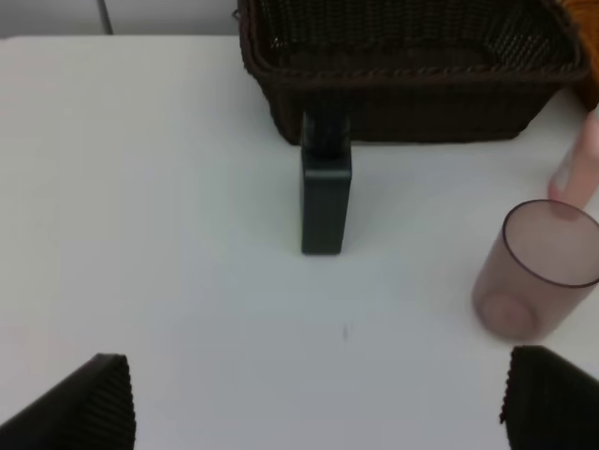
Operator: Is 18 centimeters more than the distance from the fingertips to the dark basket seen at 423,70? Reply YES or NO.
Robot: NO
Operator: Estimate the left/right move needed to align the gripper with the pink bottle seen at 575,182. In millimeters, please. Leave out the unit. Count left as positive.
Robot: -220
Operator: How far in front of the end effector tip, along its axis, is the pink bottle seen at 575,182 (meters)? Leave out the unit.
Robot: 0.343
